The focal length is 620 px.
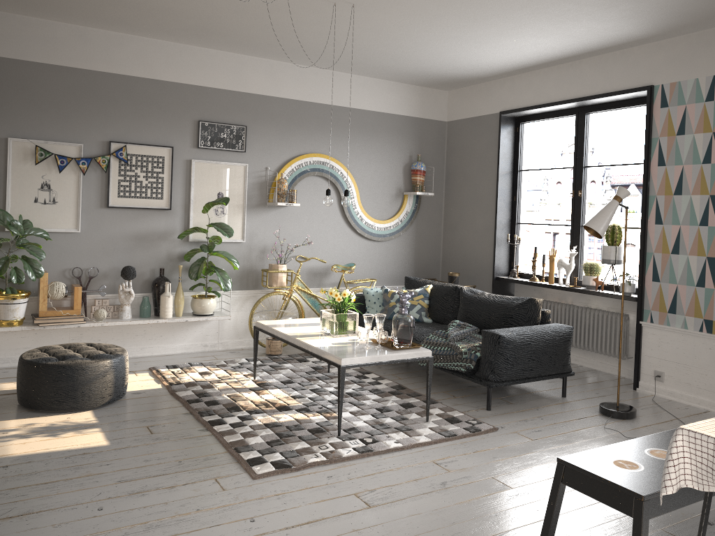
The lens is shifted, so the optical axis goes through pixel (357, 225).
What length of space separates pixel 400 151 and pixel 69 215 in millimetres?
3660

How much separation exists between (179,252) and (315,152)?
1813mm

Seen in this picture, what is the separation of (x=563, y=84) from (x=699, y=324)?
102 inches

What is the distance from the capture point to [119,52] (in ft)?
18.6

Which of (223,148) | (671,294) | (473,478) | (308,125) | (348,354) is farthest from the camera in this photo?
(308,125)

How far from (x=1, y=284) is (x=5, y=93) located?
5.29 feet

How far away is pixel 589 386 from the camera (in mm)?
5367

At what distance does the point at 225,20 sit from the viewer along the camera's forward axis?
5.17 meters

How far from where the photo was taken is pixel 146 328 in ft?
19.3

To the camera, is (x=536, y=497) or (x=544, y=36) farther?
(x=544, y=36)

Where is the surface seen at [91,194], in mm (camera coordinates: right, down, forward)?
(-2403, -284, 5588)

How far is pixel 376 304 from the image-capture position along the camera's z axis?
621 centimetres

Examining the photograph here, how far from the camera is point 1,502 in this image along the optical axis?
2891mm

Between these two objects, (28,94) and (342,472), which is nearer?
(342,472)

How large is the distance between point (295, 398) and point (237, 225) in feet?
7.35

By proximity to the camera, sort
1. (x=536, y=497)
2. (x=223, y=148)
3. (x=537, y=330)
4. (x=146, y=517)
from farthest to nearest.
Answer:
(x=223, y=148) → (x=537, y=330) → (x=536, y=497) → (x=146, y=517)

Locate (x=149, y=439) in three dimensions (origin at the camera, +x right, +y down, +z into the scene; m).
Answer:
(-1.26, 1.30, 3.75)

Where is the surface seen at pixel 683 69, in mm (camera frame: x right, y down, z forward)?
(2678, -1286, 5078)

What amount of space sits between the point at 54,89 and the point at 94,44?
0.55 m

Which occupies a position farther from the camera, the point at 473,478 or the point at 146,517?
the point at 473,478

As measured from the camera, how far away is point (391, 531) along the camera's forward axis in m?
2.76

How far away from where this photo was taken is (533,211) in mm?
47120

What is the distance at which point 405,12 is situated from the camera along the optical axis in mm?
4803
